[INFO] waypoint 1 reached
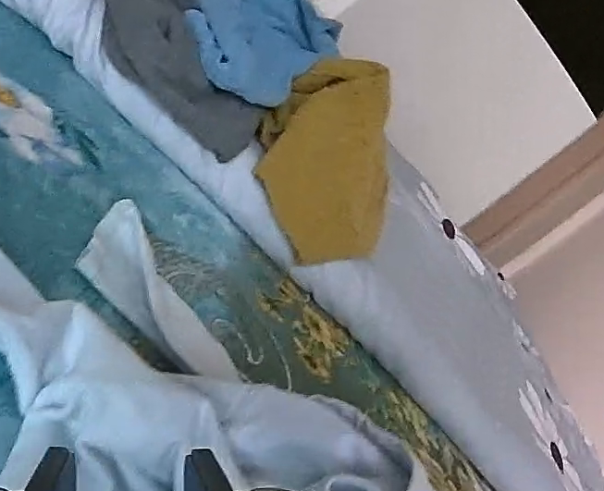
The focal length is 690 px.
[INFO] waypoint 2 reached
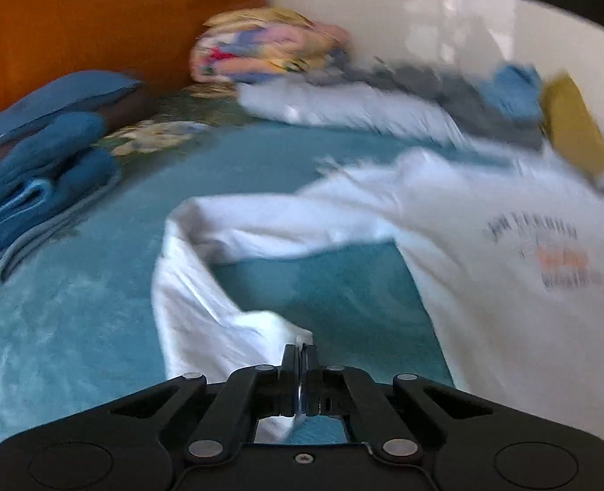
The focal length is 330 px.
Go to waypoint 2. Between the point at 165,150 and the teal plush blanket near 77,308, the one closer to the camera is the teal plush blanket near 77,308.
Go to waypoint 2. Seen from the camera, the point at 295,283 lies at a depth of 23.7 cm.
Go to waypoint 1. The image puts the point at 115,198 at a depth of 44.6 cm.
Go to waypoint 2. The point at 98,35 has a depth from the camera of 68.0 cm.
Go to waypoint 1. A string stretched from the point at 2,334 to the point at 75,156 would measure 21.8 cm.
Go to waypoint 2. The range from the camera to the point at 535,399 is 13.5 cm.
